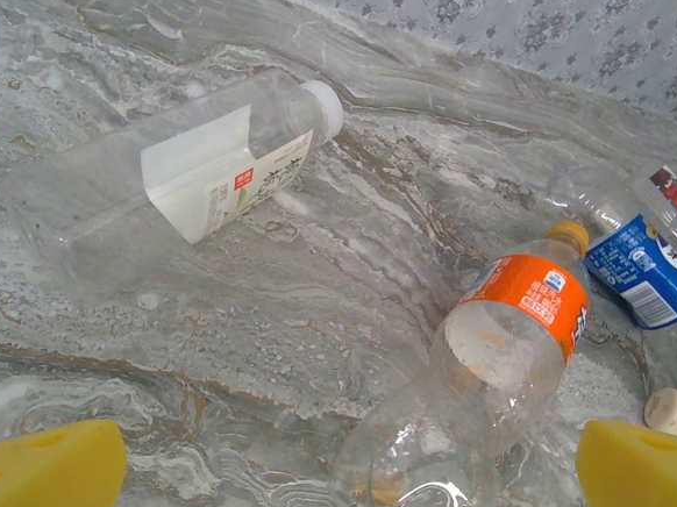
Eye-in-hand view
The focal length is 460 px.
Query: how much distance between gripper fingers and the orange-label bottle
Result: Roughly 19.5 centimetres.
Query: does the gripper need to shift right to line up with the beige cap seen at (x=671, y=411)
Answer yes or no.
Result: Yes.
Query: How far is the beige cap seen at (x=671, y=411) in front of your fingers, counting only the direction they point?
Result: Roughly 16.7 centimetres.
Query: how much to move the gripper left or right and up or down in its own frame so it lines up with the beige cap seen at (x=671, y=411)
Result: Right 21.7 centimetres; down 14.1 centimetres.
